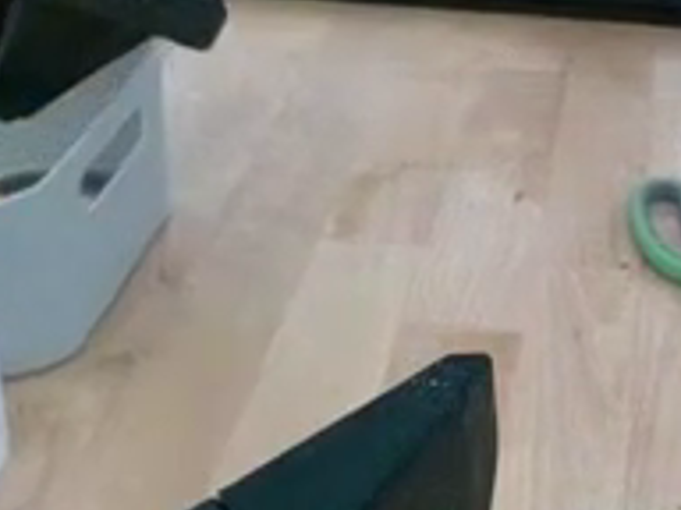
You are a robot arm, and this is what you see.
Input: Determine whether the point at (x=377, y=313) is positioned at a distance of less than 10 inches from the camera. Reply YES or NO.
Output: NO.
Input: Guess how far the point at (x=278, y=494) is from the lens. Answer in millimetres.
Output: 80 millimetres.
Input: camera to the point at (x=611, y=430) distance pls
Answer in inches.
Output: 16.2 inches.
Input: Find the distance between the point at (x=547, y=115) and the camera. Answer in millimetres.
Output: 589 millimetres.
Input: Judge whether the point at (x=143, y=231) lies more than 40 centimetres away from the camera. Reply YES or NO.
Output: YES.
